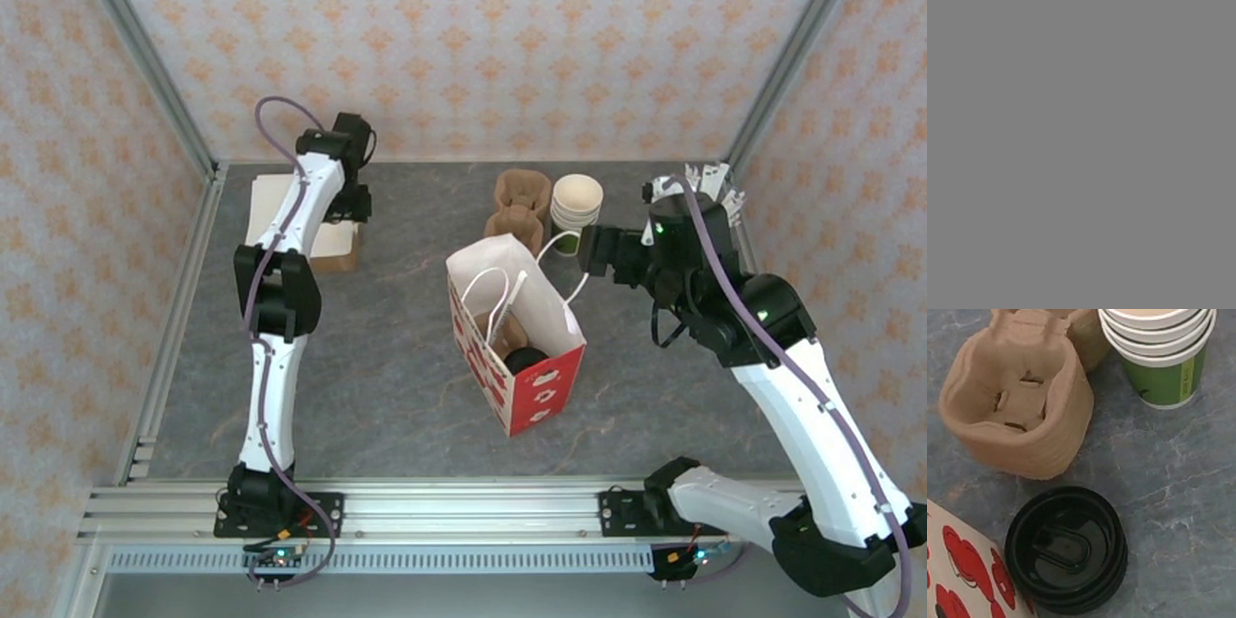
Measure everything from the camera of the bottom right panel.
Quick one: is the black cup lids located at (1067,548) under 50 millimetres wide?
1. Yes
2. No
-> 2
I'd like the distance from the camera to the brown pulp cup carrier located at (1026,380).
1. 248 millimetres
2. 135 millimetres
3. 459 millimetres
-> 3
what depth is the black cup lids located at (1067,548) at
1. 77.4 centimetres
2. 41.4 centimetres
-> 2
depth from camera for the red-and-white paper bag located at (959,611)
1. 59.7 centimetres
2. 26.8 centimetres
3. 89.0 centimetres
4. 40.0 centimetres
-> 2
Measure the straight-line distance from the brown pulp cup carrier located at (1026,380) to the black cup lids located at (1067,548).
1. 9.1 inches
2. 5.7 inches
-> 2
